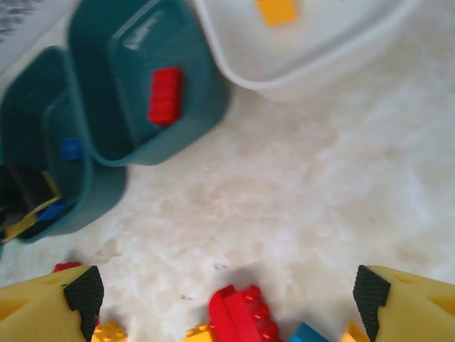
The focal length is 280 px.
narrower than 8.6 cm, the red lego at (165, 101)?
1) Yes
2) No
1)
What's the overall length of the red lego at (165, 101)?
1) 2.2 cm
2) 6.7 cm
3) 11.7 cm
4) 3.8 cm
2)
